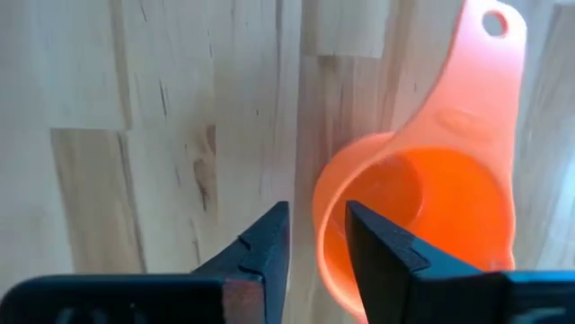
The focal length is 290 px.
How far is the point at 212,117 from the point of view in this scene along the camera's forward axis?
158mm

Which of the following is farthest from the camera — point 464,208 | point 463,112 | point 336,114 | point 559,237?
point 559,237

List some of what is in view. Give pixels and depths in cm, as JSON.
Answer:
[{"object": "orange cup", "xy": [422, 202], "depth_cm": 17.2}]

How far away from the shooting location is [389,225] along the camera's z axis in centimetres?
8.3

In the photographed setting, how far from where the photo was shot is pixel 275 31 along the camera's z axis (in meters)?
0.149

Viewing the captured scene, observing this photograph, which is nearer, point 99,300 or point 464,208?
point 99,300

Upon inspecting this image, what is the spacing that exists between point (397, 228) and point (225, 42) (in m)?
0.122

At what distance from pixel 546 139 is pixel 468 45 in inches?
4.18

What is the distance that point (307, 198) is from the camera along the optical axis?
0.566ft

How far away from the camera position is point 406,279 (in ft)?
0.201

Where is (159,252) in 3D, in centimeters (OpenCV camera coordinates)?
(-8.1, 5.5, 17.7)

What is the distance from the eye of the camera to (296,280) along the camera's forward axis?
0.186 meters

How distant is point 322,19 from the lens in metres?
0.148

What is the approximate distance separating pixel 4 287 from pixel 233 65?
0.194 meters

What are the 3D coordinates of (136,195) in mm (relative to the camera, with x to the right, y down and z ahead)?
(-90, 19, 167)

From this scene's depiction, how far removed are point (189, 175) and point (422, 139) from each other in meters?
0.122

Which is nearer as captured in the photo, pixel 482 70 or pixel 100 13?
pixel 482 70

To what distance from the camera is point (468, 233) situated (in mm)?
141
